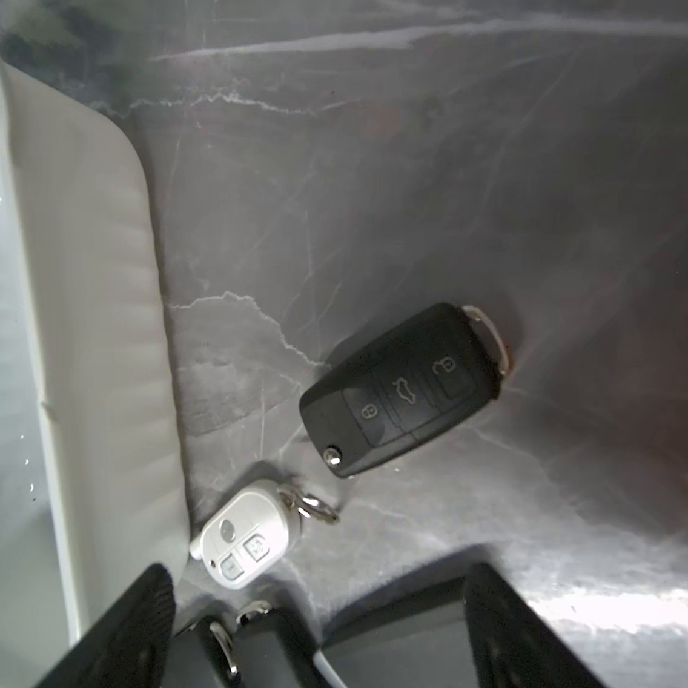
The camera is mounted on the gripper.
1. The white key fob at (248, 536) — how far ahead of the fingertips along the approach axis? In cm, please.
5.5
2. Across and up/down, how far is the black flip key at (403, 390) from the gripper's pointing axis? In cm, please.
3.0 right, 2.3 up
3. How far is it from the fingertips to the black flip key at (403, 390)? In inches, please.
2.3
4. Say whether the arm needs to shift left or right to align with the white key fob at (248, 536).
left
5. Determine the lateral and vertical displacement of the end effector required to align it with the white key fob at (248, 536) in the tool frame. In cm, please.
2.3 left, 4.8 down
